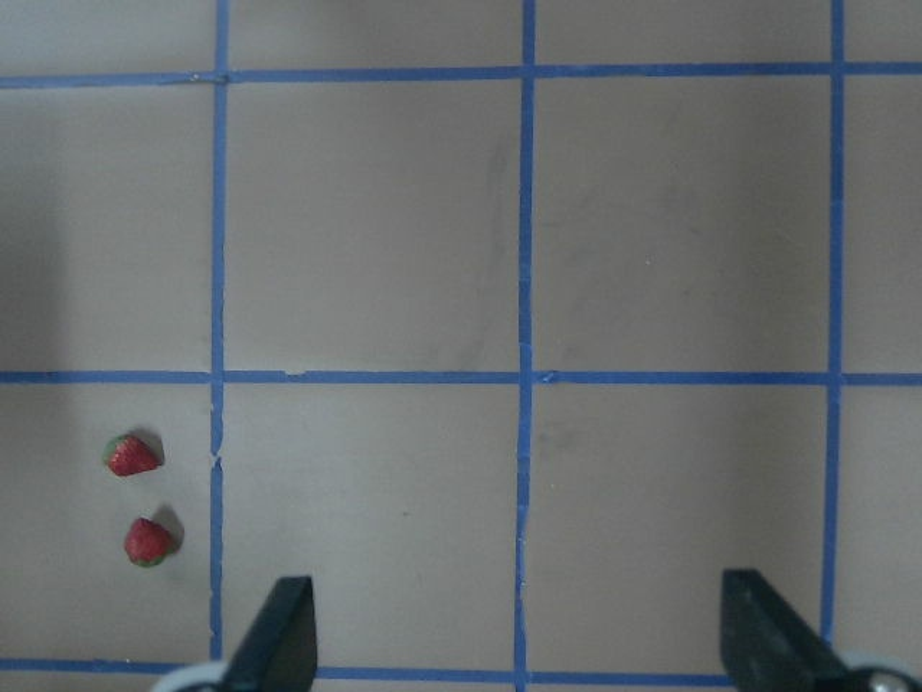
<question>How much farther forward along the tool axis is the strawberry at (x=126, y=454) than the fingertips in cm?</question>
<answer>34.3</answer>
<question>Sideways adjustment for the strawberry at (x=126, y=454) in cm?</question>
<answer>27.3 to the left</answer>
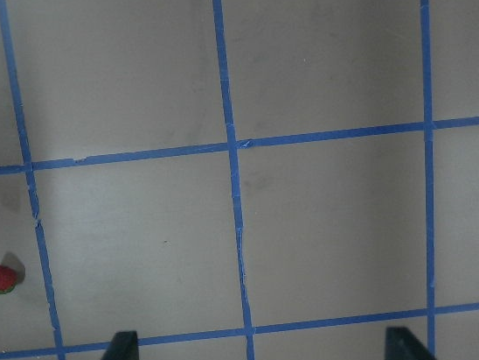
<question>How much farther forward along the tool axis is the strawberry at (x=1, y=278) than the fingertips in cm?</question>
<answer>30.8</answer>
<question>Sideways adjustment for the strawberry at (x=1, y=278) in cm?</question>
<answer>28.4 to the left</answer>
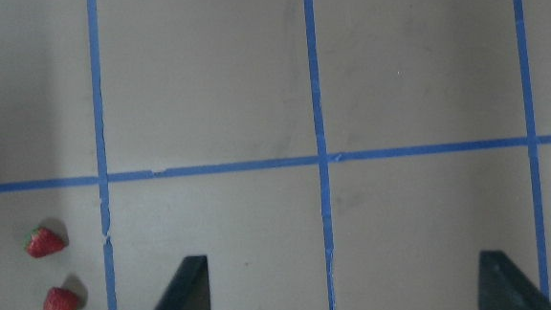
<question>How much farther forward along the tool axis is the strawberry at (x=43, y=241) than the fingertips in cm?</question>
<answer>29.5</answer>
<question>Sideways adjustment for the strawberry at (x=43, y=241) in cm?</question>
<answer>29.5 to the left</answer>
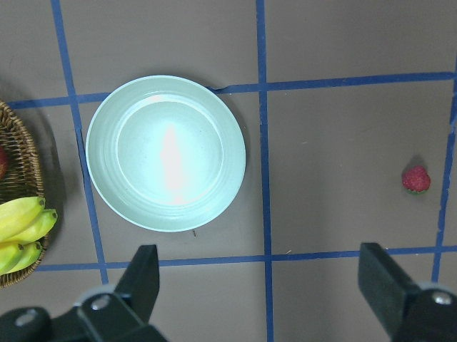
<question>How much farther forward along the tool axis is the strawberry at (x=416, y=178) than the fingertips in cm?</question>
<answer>26.0</answer>
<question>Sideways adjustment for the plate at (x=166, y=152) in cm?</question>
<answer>10.5 to the left</answer>
